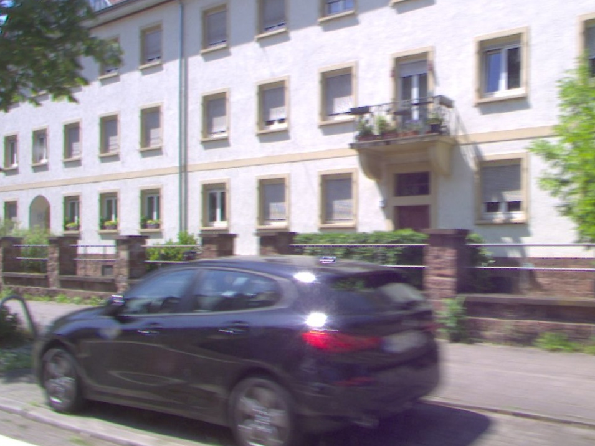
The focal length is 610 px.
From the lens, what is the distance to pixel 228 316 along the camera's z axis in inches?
194

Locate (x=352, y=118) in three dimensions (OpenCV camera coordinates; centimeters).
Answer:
(165, -297, 1808)

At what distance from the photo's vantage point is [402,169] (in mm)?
16705

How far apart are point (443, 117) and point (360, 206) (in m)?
3.56

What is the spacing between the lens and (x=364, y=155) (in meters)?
16.7

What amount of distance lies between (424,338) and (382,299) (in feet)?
1.49

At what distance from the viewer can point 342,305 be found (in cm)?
436

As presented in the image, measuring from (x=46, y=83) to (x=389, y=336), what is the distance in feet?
30.6

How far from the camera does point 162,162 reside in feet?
79.2

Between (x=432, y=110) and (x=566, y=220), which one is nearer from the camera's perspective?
(x=566, y=220)

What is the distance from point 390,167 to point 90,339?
1216cm

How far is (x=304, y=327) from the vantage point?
447 centimetres

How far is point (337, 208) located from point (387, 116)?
10.3 feet

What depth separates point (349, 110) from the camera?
18.3 m

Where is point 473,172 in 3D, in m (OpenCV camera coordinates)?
(4.49, -1.27, 15.20)

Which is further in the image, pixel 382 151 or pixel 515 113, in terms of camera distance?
pixel 382 151

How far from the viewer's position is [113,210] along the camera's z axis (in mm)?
26509

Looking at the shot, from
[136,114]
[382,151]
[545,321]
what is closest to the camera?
[545,321]

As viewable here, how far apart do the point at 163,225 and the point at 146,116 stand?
4.25 m

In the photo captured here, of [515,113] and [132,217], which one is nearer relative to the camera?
[515,113]

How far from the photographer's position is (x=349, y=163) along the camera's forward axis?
59.1ft

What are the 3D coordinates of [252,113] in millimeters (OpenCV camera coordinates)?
(-1404, -3449, 20936)

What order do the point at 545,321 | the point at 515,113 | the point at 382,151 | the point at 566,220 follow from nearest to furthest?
the point at 545,321 < the point at 566,220 < the point at 515,113 < the point at 382,151
